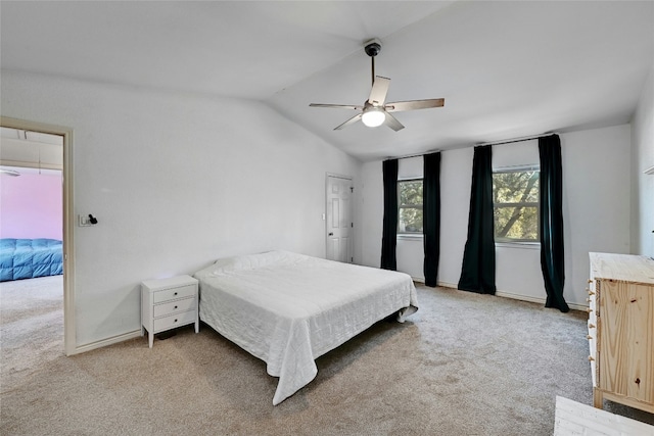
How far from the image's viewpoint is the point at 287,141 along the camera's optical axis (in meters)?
4.38

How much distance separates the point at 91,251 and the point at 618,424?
4.04 metres

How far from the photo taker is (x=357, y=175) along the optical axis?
19.0 ft

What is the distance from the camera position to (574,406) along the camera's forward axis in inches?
60.2

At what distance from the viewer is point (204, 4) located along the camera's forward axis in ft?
5.80

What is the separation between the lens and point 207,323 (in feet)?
9.36

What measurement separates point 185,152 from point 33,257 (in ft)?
14.6

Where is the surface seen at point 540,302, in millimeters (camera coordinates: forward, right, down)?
(3891, 3055, 1216)

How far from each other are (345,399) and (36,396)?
2212mm

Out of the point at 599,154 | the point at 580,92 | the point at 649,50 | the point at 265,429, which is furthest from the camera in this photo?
the point at 599,154

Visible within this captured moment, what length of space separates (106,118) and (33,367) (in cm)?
230

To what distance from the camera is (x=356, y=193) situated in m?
5.81

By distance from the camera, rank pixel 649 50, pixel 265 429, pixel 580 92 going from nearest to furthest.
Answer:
pixel 265 429 < pixel 649 50 < pixel 580 92

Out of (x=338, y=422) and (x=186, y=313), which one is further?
(x=186, y=313)

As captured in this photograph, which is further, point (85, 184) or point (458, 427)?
point (85, 184)

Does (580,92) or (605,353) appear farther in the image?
(580,92)

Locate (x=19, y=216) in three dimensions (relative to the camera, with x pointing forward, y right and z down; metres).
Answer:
(6.10, -6.90, -0.02)

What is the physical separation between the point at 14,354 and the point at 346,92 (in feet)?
13.8

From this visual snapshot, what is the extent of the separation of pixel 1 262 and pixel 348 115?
21.3ft

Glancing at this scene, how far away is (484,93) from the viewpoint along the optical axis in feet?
9.78

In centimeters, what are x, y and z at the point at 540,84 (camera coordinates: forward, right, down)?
(272, 214, -134)

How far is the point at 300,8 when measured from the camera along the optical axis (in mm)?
1899

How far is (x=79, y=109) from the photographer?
2.55 metres
